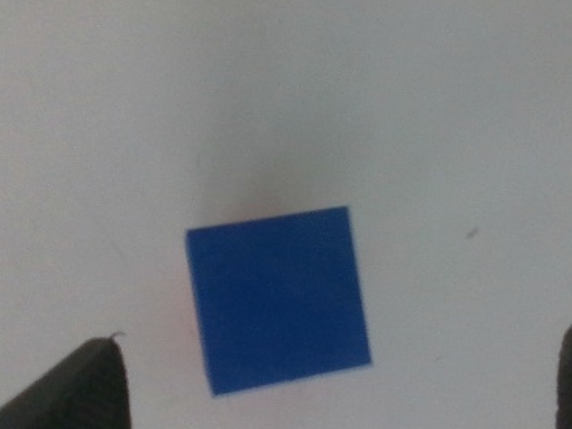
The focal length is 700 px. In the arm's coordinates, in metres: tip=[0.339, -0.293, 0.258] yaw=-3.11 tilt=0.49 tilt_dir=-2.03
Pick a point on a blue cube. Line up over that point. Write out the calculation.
Blue cube: pixel (281, 298)
Where the gripper would land: (259, 328)
Offset right in the image ≈ 0.007 m
Offset up in the image ≈ 0.009 m
Image right, in the arm's axes = (cos(yaw), sin(yaw)) = (cos(-3.11), sin(-3.11)) = (-1.000, -0.032)
Image up, in the arm's axes = (-sin(yaw), cos(yaw)) = (0.032, -1.000)
Move = offset right × image right + offset up × image up = 0.007 × (-1.000, -0.032) + 0.009 × (0.032, -1.000) = (-0.007, -0.009) m
Goal = tip + move = (0.339, -0.293) + (-0.007, -0.009) = (0.332, -0.302) m
Distance to move = √((-0.007)² + (-0.009)²) = 0.011 m
Already lined up (within 0.02 m)? 0.011 < 0.02, so yes
